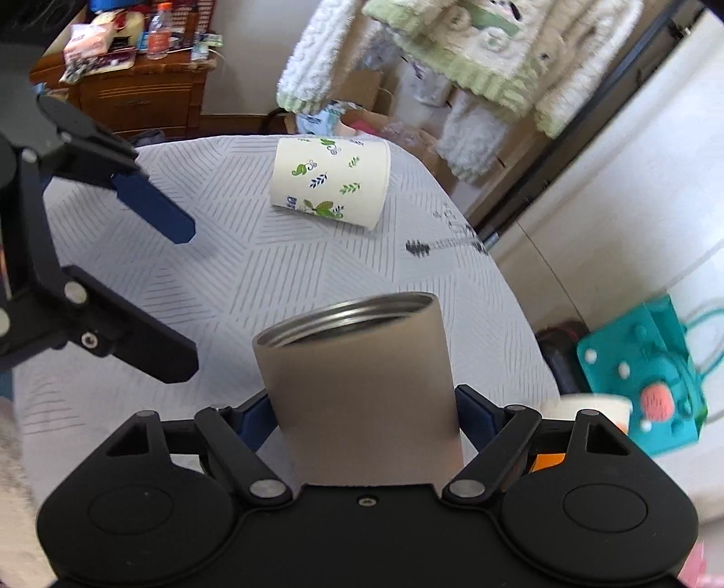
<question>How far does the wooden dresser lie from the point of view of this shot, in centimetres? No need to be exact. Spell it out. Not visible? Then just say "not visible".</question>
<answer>Sixty-four centimetres</answer>
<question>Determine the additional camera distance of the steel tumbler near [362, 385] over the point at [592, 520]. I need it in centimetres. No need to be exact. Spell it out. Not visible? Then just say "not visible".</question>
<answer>Five centimetres</answer>
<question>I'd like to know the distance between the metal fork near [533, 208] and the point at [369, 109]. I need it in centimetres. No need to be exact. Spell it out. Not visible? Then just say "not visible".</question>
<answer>not visible</answer>
